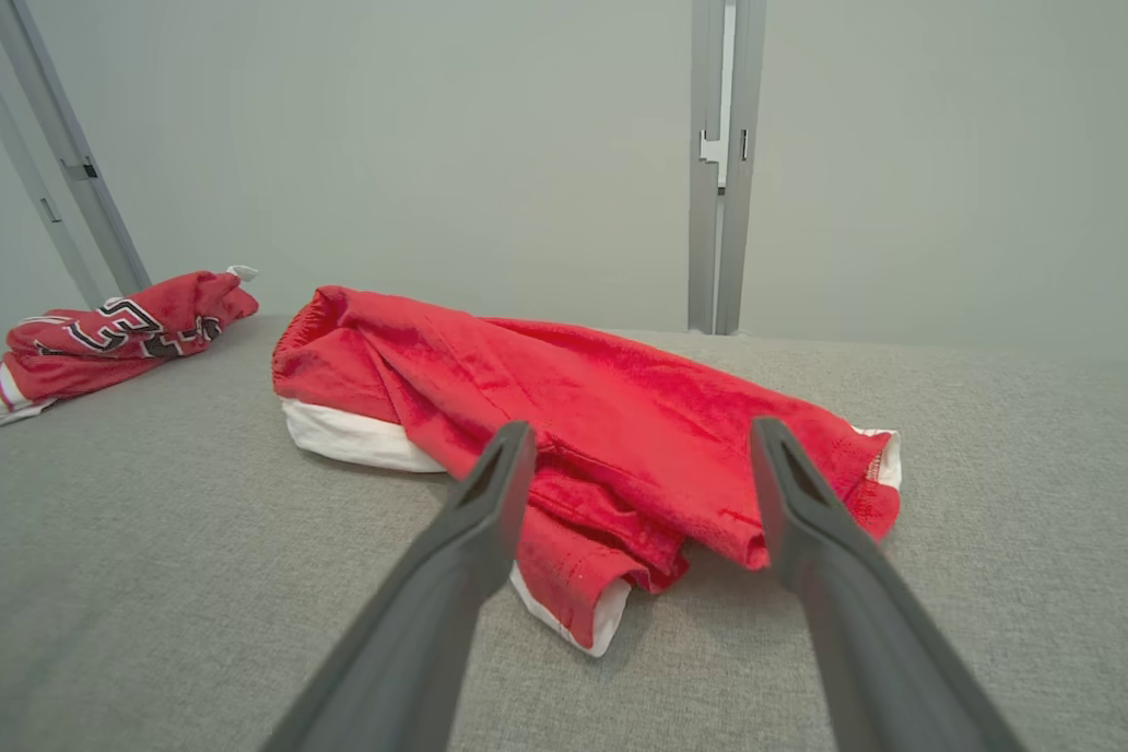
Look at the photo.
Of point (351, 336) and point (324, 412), point (324, 412) is lower.
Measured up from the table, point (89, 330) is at 0.043 metres.
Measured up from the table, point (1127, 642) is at 0.000 metres.
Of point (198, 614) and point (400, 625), point (400, 625) is higher.
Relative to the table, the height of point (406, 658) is 0.138 metres.
